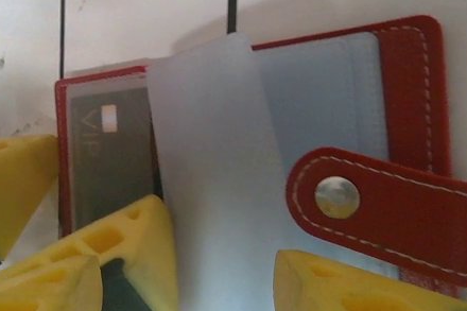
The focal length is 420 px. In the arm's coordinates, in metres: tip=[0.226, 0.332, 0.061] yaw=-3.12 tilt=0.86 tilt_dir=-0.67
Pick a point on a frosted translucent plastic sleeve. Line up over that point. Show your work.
Frosted translucent plastic sleeve: at (209, 180)
Where the gripper would land: (271, 242)
Gap right in the image ≈ -0.021 m
Gap up in the image ≈ 0.017 m
Image right, in the arm's axes = (cos(yaw), sin(yaw)) = (cos(-3.12), sin(-3.12)) = (-1.000, -0.022)
Image up, in the arm's axes = (-sin(yaw), cos(yaw)) = (0.022, -1.000)
Move = gap right × image right + gap up × image up = -0.021 × (-1.000, -0.022) + 0.017 × (0.022, -1.000) = (0.021, -0.017) m
New position = tip + move = (0.226, 0.332) + (0.021, -0.017) = (0.247, 0.315) m
Length of the move = √(0.021² + (-0.017)²) = 0.027 m
Lined up before moving (within 0.02 m)? 0.027 ≥ 0.02, so no
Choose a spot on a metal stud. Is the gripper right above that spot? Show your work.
Metal stud: at (336, 197)
Where the gripper would land: (271, 242)
Gap right in the image ≈ 0.019 m
Gap up in the image ≈ 0.015 m
Image right, in the arm's axes = (cos(yaw), sin(yaw)) = (cos(-3.12), sin(-3.12)) = (-1.000, -0.022)
Image up, in the arm's axes = (-sin(yaw), cos(yaw)) = (0.022, -1.000)
Move = gap right × image right + gap up × image up = 0.019 × (-1.000, -0.022) + 0.015 × (0.022, -1.000) = (-0.019, -0.015) m
New position = tip + move = (0.226, 0.332) + (-0.019, -0.015) = (0.207, 0.317) m
Length of the move = √((-0.019)² + (-0.015)²) = 0.024 m
Lined up (within 0.02 m)? 0.024 ≥ 0.02, so no
